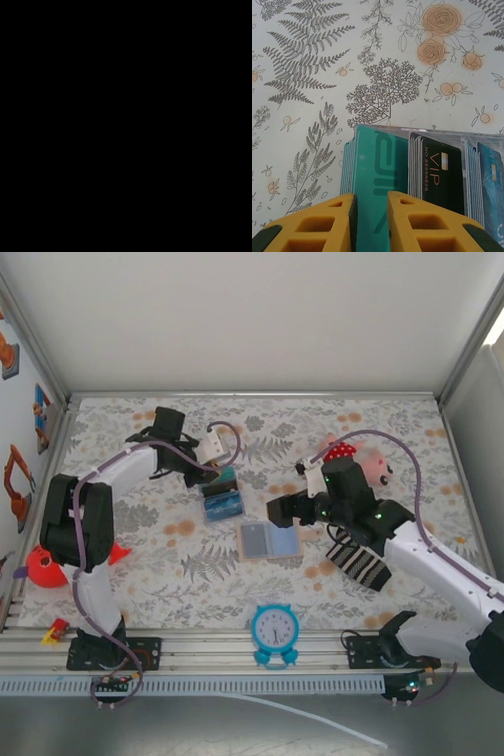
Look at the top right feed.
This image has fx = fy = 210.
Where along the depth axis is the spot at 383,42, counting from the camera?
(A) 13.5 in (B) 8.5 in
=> (B) 8.5 in
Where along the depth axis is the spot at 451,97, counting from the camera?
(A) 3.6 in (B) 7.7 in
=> (B) 7.7 in
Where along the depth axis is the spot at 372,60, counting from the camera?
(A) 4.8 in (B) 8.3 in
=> (B) 8.3 in
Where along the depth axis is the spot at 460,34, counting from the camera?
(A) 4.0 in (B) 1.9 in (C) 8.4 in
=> (C) 8.4 in
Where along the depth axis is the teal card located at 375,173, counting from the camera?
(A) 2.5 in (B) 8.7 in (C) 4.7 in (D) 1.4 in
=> (C) 4.7 in
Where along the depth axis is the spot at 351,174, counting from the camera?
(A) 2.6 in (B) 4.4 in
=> (B) 4.4 in
